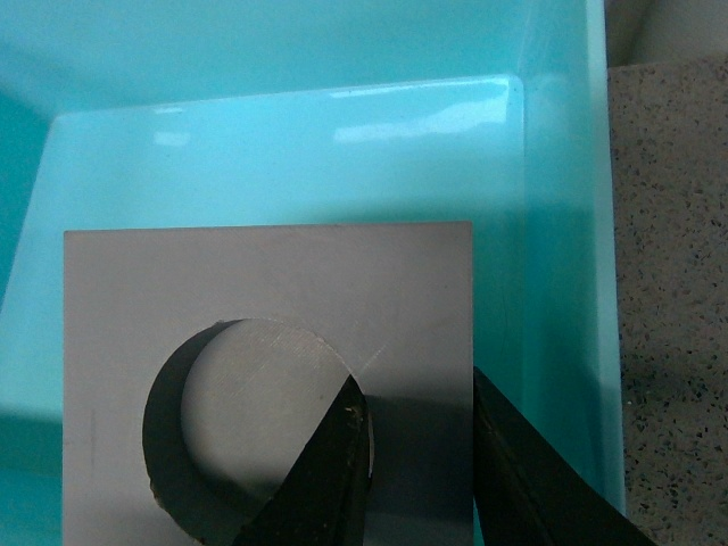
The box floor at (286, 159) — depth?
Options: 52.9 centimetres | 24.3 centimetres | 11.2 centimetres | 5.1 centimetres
24.3 centimetres
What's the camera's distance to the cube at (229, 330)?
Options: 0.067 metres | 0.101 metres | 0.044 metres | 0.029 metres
0.101 metres
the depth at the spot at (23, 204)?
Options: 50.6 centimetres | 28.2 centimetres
28.2 centimetres
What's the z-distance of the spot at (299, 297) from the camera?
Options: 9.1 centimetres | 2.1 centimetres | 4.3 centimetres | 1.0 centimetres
9.1 centimetres
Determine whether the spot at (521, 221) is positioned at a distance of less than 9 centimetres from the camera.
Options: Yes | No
No
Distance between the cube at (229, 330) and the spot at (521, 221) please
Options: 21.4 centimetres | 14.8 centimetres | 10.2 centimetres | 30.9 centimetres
14.8 centimetres
